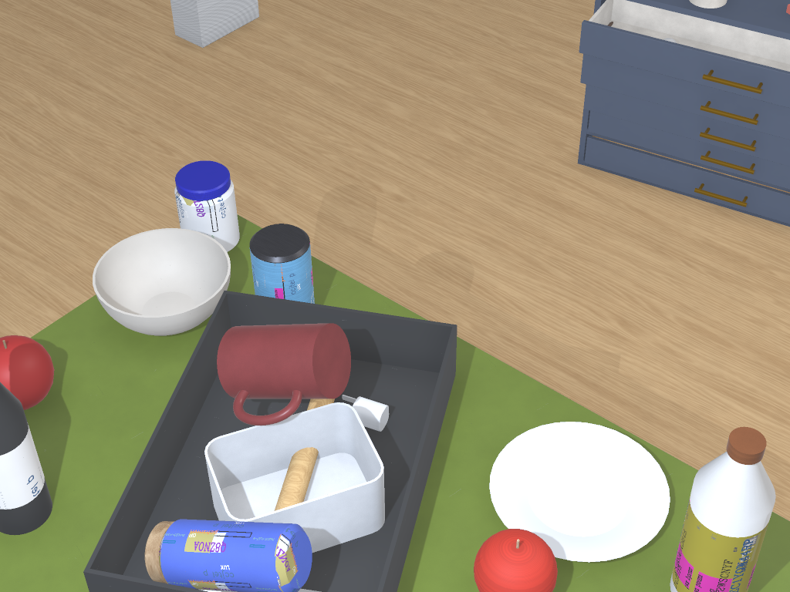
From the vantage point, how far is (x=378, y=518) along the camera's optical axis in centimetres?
118.6

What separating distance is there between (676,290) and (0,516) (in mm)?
1986

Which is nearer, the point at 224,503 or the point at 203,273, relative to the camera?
the point at 224,503

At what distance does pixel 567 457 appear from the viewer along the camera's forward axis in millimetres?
1263

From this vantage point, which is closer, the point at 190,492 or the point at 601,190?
the point at 190,492

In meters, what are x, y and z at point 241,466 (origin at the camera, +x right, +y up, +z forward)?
(-0.153, -0.170, 1.225)

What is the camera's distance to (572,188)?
3.165 metres

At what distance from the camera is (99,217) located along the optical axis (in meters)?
3.095

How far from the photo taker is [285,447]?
1232 millimetres

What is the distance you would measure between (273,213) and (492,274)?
588 millimetres

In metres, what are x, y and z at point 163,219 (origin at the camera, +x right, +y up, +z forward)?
(-0.578, 0.192, 3.088)

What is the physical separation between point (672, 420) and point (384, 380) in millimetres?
1361

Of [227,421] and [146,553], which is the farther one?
[227,421]

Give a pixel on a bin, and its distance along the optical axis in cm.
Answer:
(336, 467), 125.4 cm

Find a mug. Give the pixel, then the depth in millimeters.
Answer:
[282,365], 1190 millimeters

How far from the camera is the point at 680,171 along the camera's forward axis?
3086 mm

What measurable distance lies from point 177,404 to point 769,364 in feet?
5.824

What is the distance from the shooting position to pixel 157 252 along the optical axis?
146.5 centimetres

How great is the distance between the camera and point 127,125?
3.402m
